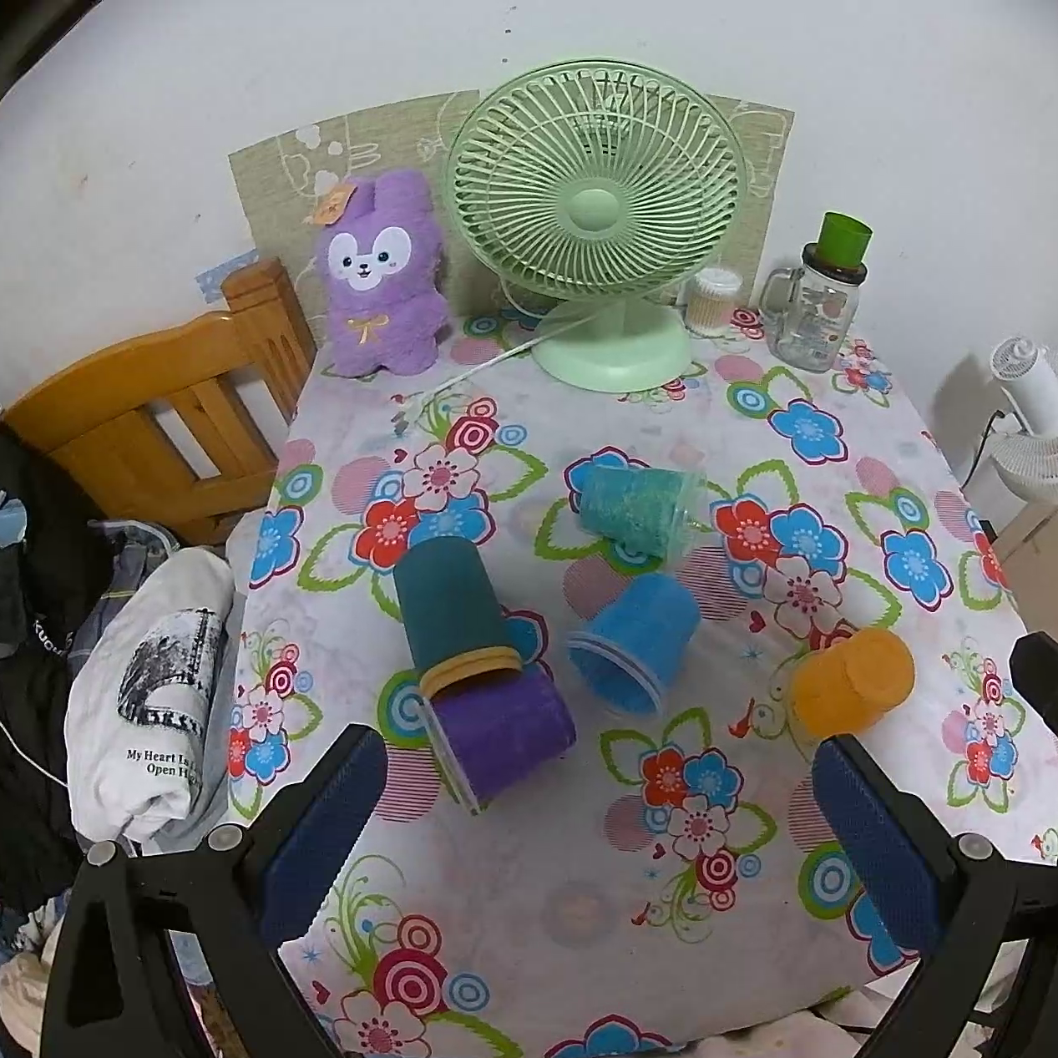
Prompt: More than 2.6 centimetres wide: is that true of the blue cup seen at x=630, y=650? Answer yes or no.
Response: yes

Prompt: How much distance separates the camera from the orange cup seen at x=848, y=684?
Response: about 27.4 centimetres

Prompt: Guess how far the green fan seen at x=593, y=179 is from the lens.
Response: about 26.1 centimetres

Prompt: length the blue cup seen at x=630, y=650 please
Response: about 9.2 centimetres

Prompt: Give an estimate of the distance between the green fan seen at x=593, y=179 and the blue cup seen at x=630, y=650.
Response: about 30.6 centimetres

